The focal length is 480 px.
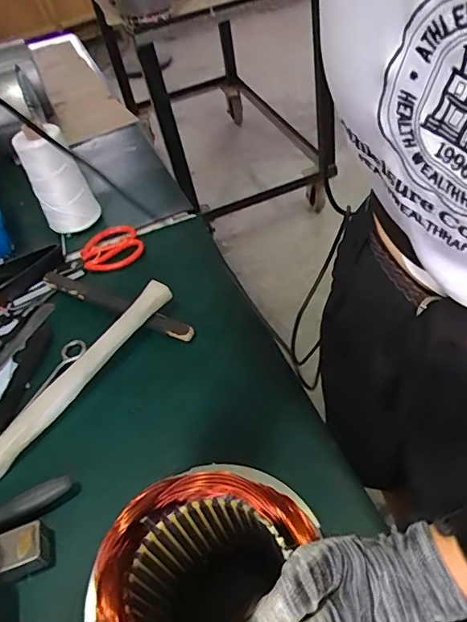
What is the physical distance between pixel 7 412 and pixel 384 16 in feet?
1.87

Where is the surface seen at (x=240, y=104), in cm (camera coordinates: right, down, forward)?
(3.8, -101.4, 240.1)

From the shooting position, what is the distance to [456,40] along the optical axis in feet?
0.59

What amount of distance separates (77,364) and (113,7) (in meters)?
1.35

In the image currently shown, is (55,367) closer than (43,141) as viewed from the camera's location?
Yes

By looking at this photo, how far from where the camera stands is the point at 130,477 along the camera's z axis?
1.709 feet

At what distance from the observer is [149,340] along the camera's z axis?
2.049ft

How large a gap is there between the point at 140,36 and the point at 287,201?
2.700ft

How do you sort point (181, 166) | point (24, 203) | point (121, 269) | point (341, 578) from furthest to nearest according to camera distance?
point (181, 166)
point (24, 203)
point (121, 269)
point (341, 578)

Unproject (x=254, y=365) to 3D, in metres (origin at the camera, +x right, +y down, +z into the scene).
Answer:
(0.026, 0.069, 0.599)

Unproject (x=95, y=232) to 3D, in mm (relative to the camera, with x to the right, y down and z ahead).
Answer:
(-222, -127, 800)

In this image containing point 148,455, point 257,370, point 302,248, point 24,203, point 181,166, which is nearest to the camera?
point 148,455

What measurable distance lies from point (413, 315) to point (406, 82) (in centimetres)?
20.1

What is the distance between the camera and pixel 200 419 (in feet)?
1.83

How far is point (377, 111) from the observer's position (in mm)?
222

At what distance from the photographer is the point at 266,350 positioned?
614 mm

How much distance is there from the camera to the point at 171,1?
142.3 cm

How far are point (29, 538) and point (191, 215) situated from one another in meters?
0.53

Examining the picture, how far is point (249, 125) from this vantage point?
240.0 cm

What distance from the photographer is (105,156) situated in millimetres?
982

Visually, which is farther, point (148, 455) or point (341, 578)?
point (148, 455)

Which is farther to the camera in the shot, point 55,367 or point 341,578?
point 55,367

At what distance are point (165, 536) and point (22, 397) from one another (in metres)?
0.35
